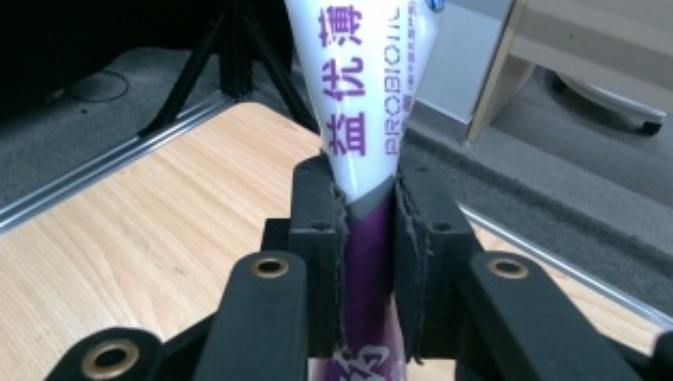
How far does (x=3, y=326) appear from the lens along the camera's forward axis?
12.25 inches

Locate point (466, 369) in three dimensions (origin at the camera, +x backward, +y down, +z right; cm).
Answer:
(-7.7, 2.9, 2.1)

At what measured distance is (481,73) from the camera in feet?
4.456

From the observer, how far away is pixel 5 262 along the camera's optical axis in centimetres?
34.6

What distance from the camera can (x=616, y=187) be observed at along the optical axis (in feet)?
4.636

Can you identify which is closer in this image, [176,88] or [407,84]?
[407,84]

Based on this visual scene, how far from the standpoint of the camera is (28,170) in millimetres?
1246

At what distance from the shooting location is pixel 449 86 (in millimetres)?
1444

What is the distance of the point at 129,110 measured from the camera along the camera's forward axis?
1.476m

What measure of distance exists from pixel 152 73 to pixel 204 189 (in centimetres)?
139.4

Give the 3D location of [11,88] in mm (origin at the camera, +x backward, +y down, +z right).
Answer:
(-1263, -289, -926)

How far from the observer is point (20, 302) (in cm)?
32.5

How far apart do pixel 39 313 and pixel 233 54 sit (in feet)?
4.027

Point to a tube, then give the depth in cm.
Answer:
(366, 69), 8.4 cm

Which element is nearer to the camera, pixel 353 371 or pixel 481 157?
pixel 353 371

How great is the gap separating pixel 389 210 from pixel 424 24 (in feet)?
0.120

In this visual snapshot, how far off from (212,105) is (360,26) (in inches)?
58.98

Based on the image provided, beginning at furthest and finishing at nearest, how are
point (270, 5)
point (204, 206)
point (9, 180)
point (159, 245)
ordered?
1. point (270, 5)
2. point (9, 180)
3. point (204, 206)
4. point (159, 245)

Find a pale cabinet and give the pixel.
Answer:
[637, 37]
